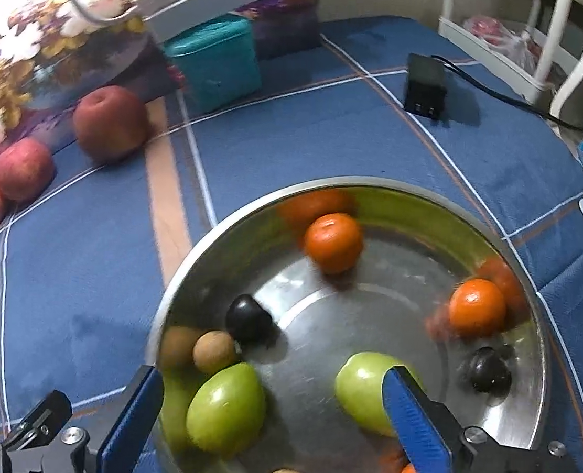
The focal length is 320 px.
Give me the depth of pixel <256, 31>. Report lengths in mm.
324
Camera distance of pixel <265, 308> in mm?
199
From where this photo was taken, how far away is pixel <374, 136> in mm?
269
Check if pixel <404, 412> is closer to camera than pixel <525, 306>. True or false?
True.
Pixel <234, 46> and pixel <472, 365>: which of them is farther from the lens?
pixel <234, 46>
For the log: distance between pixel <404, 412> and pixel <525, 306> in mm?
126
